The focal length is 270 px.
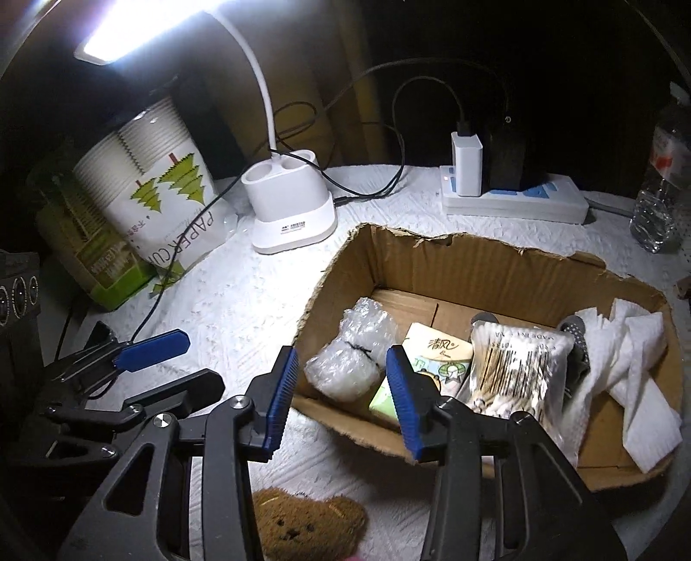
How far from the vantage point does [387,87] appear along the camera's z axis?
0.35m

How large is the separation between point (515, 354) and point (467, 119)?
234 millimetres

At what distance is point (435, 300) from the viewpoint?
206 mm

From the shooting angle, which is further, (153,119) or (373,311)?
(153,119)

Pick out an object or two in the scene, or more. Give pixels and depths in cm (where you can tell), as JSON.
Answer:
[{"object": "brown bear", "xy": [302, 524]}, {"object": "cardboard box", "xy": [432, 259], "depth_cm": 18.0}]

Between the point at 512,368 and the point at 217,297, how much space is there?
10.94 inches

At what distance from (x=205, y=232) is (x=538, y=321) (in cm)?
36.4

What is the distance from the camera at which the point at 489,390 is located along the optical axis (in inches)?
4.33

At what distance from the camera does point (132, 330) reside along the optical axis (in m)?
0.27

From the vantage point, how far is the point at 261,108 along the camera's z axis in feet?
1.15

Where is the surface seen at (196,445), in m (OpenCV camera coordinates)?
(-0.045, 0.051, 0.062)

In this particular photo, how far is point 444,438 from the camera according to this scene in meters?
0.07

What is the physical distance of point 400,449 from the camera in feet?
0.32

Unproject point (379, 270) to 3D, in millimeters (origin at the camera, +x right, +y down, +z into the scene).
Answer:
(31, -9, 211)

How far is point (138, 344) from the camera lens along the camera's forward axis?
143 millimetres

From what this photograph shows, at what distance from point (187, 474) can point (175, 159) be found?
29.3 cm

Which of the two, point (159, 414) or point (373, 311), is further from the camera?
point (373, 311)

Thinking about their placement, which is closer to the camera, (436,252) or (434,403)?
(434,403)
